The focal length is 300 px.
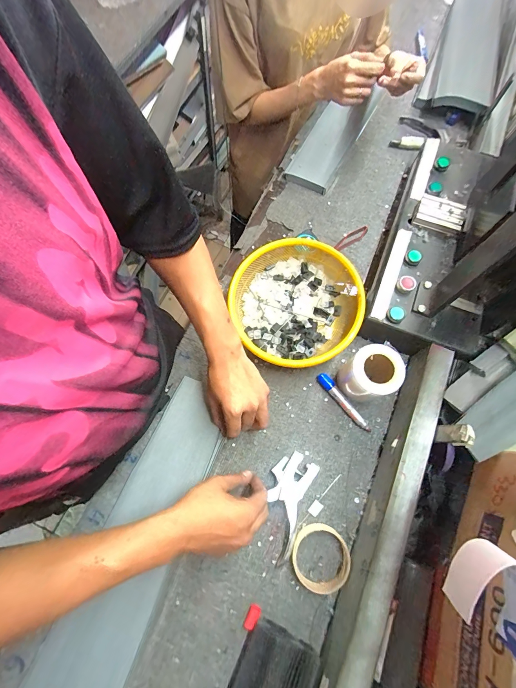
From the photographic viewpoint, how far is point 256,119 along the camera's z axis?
2.425ft

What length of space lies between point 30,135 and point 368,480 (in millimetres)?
579

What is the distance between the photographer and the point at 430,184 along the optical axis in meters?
0.57

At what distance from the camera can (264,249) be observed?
0.53 meters

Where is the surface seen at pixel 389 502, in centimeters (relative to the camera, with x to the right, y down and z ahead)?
(18.8, 22.8, 42.7)

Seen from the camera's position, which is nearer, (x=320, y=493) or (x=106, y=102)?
(x=106, y=102)

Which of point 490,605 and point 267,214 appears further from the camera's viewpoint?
point 267,214

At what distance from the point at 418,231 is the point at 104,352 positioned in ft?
1.80

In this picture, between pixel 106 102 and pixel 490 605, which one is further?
pixel 490 605

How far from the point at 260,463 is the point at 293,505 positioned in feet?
0.27

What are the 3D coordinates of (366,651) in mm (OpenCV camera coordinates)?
(133, 376, 364)

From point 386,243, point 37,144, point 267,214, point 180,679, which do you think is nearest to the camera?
point 37,144

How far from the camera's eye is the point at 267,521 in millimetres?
480

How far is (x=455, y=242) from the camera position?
1.742 ft

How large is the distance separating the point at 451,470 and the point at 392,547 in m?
0.15

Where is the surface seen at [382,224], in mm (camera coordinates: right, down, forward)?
(270, -259, 644)

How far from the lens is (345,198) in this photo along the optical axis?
2.200ft

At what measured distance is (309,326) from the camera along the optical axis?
550 millimetres

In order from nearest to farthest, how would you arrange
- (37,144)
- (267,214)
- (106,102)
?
1. (37,144)
2. (106,102)
3. (267,214)

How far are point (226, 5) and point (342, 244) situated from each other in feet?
1.60

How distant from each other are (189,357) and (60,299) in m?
0.35

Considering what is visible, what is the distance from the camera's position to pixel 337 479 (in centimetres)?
50.0

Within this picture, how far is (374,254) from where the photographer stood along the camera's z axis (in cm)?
62.3
